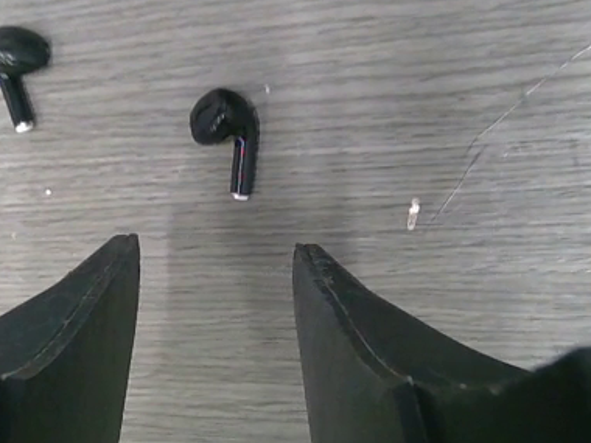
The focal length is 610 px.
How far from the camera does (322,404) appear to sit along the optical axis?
0.114m

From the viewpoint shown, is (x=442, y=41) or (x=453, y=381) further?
(x=442, y=41)

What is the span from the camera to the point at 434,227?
0.172m

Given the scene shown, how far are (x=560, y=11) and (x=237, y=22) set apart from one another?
0.087 meters

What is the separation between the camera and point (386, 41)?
0.170m

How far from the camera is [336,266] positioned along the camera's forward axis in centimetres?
13.1

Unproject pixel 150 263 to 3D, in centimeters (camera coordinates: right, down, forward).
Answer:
(-4.4, 1.3, 18.2)

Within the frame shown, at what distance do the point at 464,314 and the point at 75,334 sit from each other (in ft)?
0.377

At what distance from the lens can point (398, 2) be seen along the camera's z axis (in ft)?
0.554

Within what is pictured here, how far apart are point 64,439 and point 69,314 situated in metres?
0.020

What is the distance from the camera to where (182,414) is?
0.185m

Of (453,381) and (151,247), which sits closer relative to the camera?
(453,381)

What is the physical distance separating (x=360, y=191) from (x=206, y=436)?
0.283 feet

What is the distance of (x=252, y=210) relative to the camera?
0.583 feet

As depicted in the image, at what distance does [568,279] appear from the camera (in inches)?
6.68

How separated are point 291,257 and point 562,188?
7.4 centimetres

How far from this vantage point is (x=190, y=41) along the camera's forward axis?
0.576 ft

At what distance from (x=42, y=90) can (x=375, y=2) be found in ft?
0.341

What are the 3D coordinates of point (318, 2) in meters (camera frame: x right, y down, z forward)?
(0.006, -0.062, 0.171)

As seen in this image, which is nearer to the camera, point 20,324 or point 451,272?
point 20,324

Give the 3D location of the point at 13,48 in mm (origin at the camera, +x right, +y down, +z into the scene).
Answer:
(-84, -51, 170)
